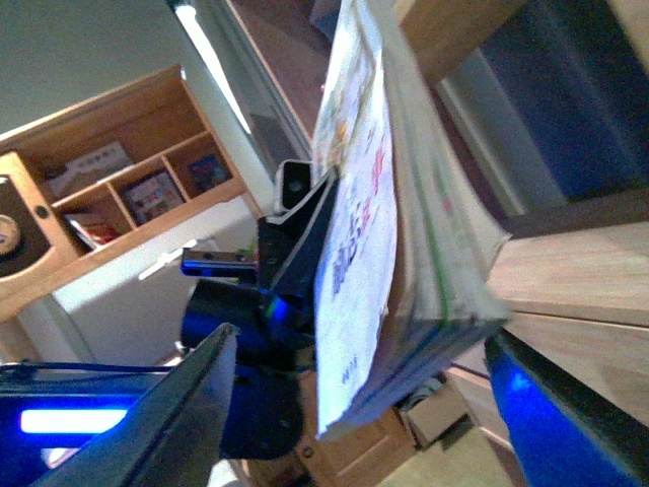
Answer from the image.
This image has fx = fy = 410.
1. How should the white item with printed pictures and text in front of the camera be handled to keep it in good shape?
grip gently, without bending or creasing
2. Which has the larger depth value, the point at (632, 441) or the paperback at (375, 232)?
paperback at (375, 232)
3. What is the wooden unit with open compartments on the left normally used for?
storing or displaying things
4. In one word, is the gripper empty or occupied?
occupied
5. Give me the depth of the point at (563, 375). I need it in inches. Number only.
3.0
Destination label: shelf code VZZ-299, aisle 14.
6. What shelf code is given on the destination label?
VZZ-299
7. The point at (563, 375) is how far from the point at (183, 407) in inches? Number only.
2.9
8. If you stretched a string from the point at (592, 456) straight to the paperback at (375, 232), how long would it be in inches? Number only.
2.7
